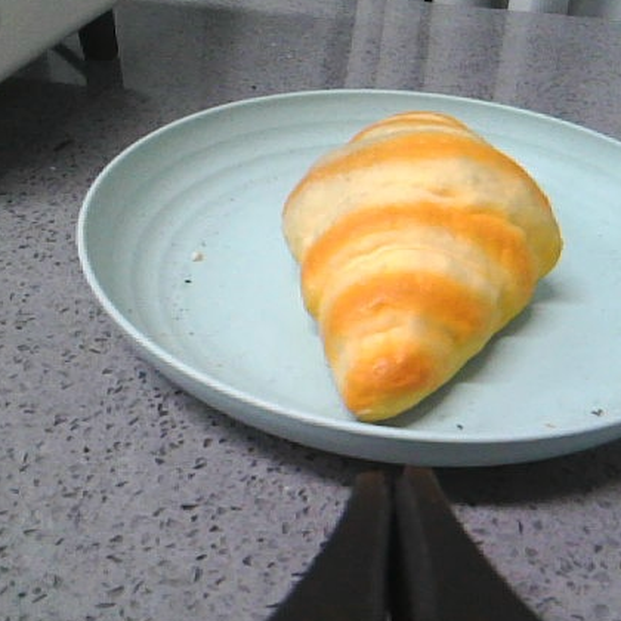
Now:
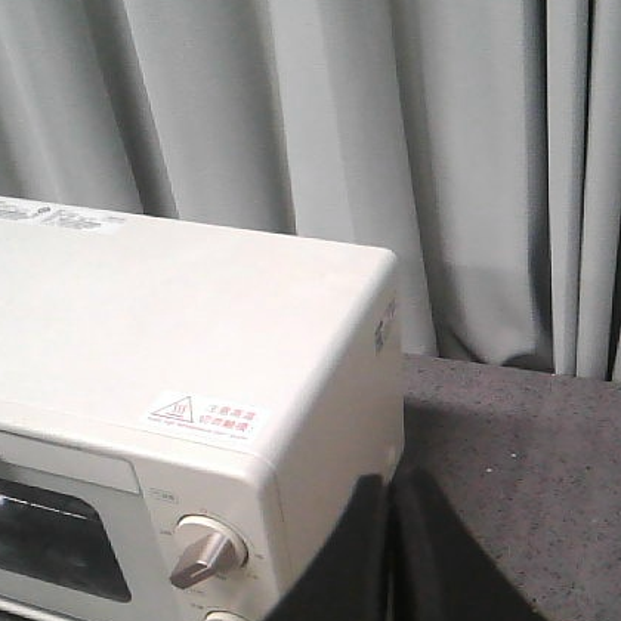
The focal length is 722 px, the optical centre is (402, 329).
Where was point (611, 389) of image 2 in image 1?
[430, 5]
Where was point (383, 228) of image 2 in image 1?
out of view
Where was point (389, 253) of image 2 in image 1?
out of view
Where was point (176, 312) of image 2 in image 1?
out of view
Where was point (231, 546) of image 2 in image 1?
out of view
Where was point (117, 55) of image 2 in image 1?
out of view
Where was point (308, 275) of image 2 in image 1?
out of view
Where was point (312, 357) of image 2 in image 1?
out of view
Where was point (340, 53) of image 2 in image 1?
out of view
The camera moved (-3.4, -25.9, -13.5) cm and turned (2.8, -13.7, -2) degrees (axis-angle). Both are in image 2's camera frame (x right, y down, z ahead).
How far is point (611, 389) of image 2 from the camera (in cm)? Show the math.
In image 1: (430, 5)
Lens distortion: small
With the camera's turn undone = (430, 5) rotated by (-2.8, 13.7, 2) degrees = (617, 39)
Parallax in y = 39 - 389 = -350 px
Pixels from centre = 39 - 329 = -290 px
Depth = (focal length * move down - pixels from centre * move ahead) / parallax = (722 * (-25.9) - (-290) * (-13.5)) / (-350) = (-18699.8 - 3915) / (-350) = -22614.8 / (-350) = 64.6 cm
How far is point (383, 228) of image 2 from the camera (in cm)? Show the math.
In image 1: out of view, so can't triangulate
Estimated depth ~ 64.7 cm
